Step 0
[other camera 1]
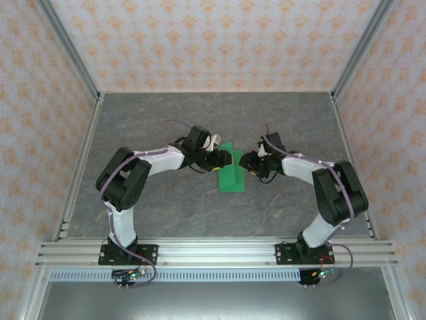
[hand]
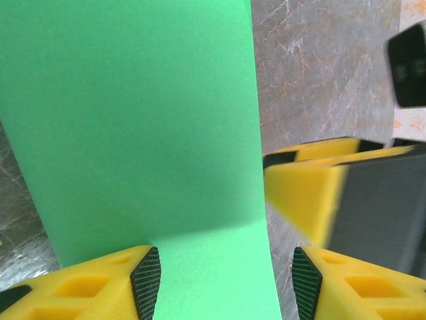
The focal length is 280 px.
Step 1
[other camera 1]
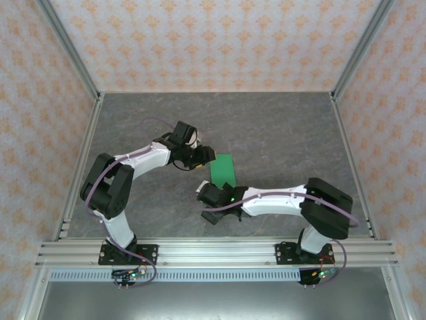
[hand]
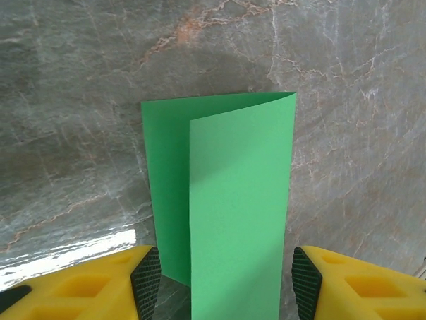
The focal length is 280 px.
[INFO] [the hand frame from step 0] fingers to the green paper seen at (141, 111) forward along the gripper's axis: 0.4 inches
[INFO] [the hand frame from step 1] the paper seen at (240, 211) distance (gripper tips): 1.9 inches
